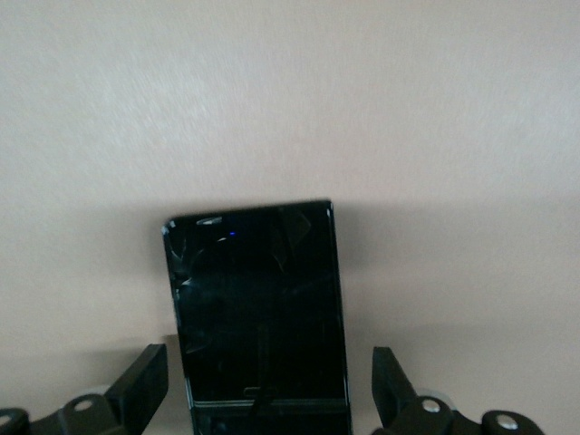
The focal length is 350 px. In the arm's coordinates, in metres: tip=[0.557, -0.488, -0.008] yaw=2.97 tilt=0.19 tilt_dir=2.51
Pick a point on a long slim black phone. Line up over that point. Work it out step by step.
Long slim black phone: at (259, 309)
Where the gripper would land: (270, 354)
Error right in the image ≈ -0.005 m
Error up in the image ≈ 0.030 m
Image right, in the arm's axes = (cos(yaw), sin(yaw)) = (cos(2.97), sin(2.97)) = (-0.985, 0.171)
Image up, in the arm's axes = (-sin(yaw), cos(yaw)) = (-0.171, -0.985)
Move = error right × image right + error up × image up = -0.005 × (-0.985, 0.171) + 0.030 × (-0.171, -0.985) = (0.000, -0.030) m
New position = tip + move = (0.557, -0.488) + (0.000, -0.030) = (0.557, -0.518) m
Distance to move = √(0.000² + (-0.030)²) = 0.030 m
Already lined up (within 0.02 m)? 0.030 ≥ 0.02, so no
